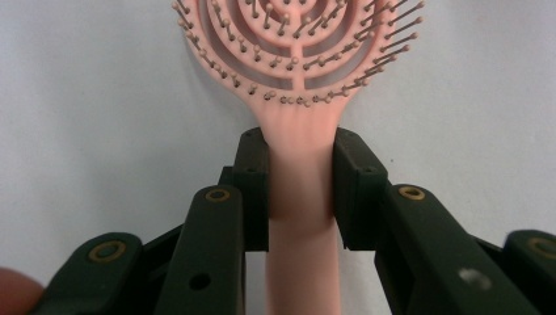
### Is the hairbrush at <300, 171> more remote from the camera than the spot at pixel <510, 134>?
[a] Yes [b] No
b

### I'd like the distance from the camera to the spot at pixel <344, 208>.
[a] 9cm [b] 2cm [c] 4cm [d] 16cm
a

### What is the distance between the camera and the spot at pixel <92, 51>?
[a] 10cm [b] 15cm [c] 22cm
a

### depth of the spot at pixel <400, 281>
[a] 7cm [b] 4cm
a

### Please tell me the depth of the spot at pixel <226, 120> as seen from the camera.
[a] 7cm [b] 11cm
b

### Could you check which is nearer to the camera, the spot at pixel <366, 68> or the spot at pixel <126, 154>?
[a] the spot at pixel <126, 154> [b] the spot at pixel <366, 68>
b

### In the actual world, the spot at pixel <400, 281> is how far from the spot at pixel <126, 154>?
[a] 10cm [b] 5cm
a

